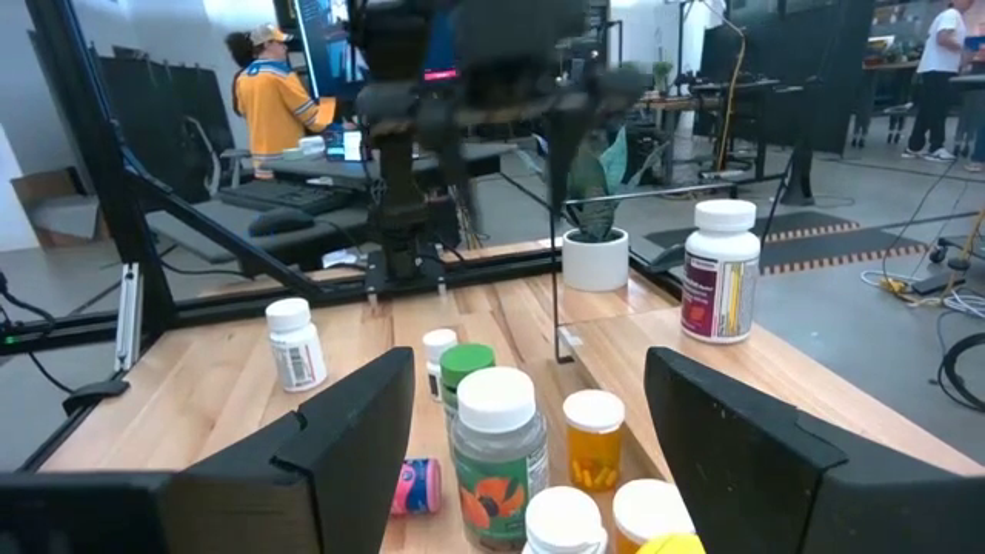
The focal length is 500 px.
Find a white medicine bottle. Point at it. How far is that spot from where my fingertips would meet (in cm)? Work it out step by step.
Where the fingertips would meet: at (538, 365), depth ≈ 10.9 cm
White medicine bottle: at (296, 343), depth ≈ 52.5 cm
Ahead = object depth - fingertip depth = 52.5 - 10.9 = 41.6 cm
Right of the fingertips ≈ -21.4 cm
Down from the fingertips ≈ 4.9 cm
Straight-line distance = √(ahead² + right² + down²) = √(41.6² + (-21.4)² + 4.9²) = 47.0 cm
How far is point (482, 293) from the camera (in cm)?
76.1
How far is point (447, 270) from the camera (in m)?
0.83
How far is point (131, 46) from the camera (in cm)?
401.8
